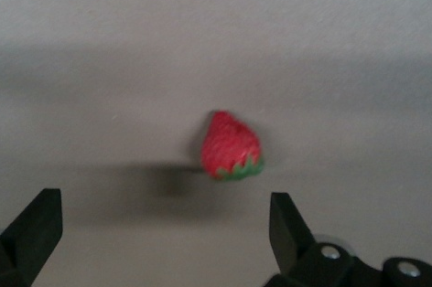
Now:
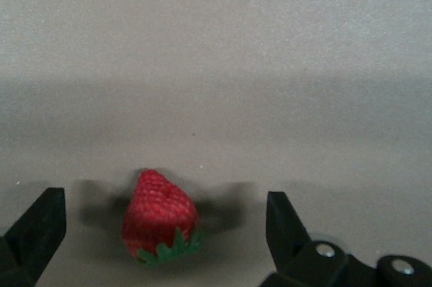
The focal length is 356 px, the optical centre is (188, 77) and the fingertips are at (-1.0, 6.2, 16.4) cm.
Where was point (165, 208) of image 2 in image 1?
[237, 139]
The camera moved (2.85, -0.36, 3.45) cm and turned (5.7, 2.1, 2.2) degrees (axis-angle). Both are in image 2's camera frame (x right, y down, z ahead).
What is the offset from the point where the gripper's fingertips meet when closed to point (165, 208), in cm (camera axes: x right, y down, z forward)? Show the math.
In image 1: (237, 139)
Lens distortion: small
Corrected for the turn = (237, 139) rotated by (-5.7, -2.1, -2.2) degrees = (228, 174)
Parallax in x = 228 − 165 = 63 px
Pixels from centre = 228 − 188 = 40 px
Depth = (focal length × move right − pixels from centre × move ahead) / parallax = (356 × 2.85 − 40 × 3.45) / 63 = (1014.6 − 138) / 63 = 876.6 / 63 = 13.9 cm
Right of the camera = (x − centre x) × depth / focal length = (165 − 188) × 13.9 / 356 = -0.9 cm
Down from the camera = (y − centre y) × depth / focal length = (208 − 77) × 13.9 / 356 = 5.1 cm
Offset = (right, down, depth) − fingertips = (-0.9, 5.1, 13.9) − (-1.0, 6.2, 16.4) = (0.1, -1.1, -2.5) cm
Would closing now pinch that exact spot? maybe
